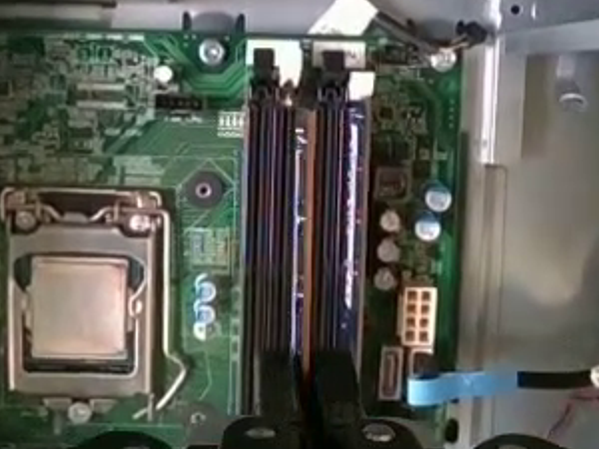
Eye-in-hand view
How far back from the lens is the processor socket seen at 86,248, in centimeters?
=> 24.7 cm
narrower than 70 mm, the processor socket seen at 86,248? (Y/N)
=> Y
